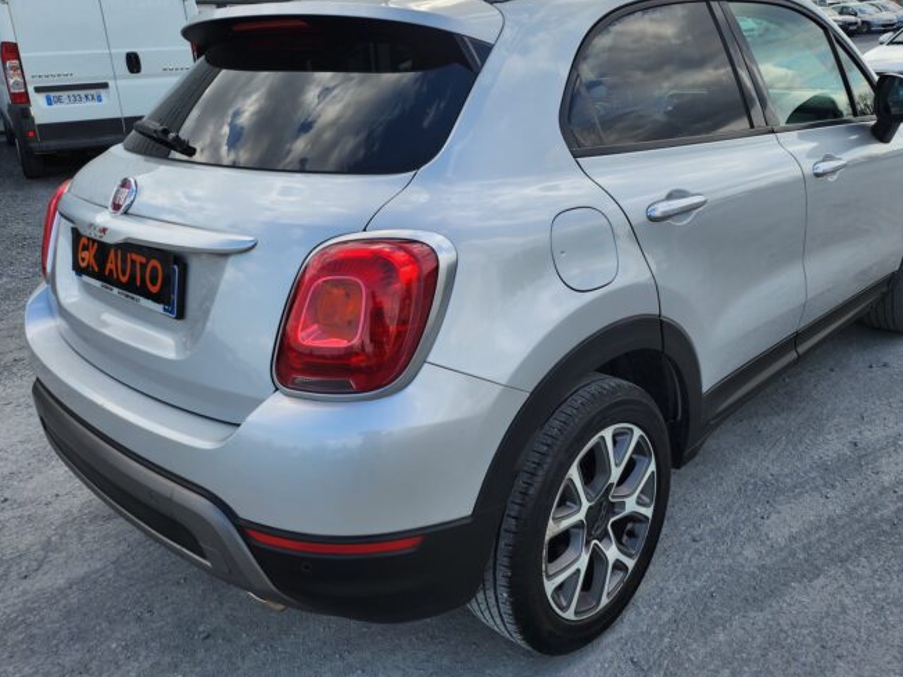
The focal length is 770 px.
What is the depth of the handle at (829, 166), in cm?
236.6
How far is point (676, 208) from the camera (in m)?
1.696
